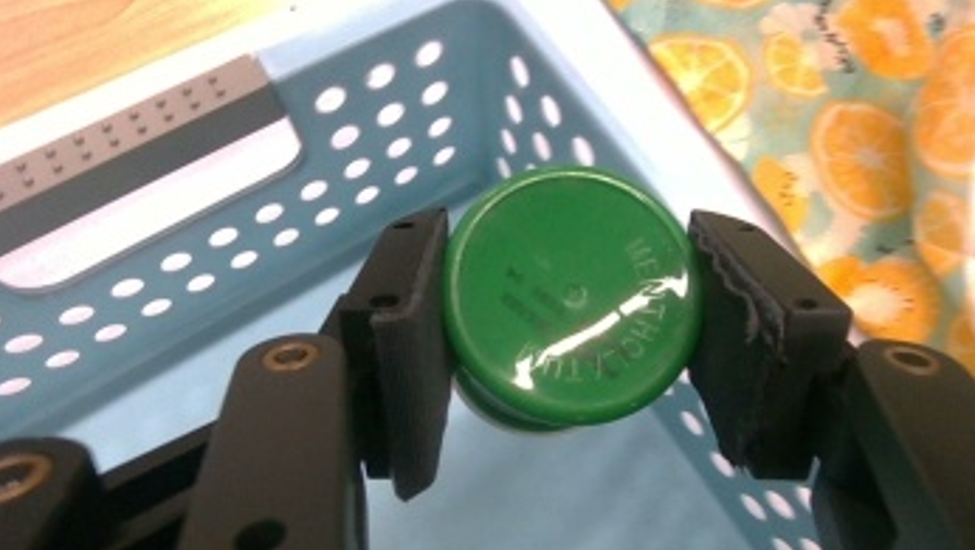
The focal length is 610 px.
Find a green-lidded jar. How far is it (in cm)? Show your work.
Position in the image: (570, 300)
Edges: (545, 169), (593, 424)
Size in pixels = sqrt((593 - 545)**2 + (424 - 169)**2) = 259 px
True size ~ 3.8 cm
Depth = focal length * true size / size in pixels = 610 * 3.8 / 259 = 8.9 cm
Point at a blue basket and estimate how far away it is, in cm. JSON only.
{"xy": [395, 108], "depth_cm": 17.7}
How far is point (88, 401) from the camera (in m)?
0.195
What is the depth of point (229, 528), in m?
0.053
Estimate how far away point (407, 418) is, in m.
0.081
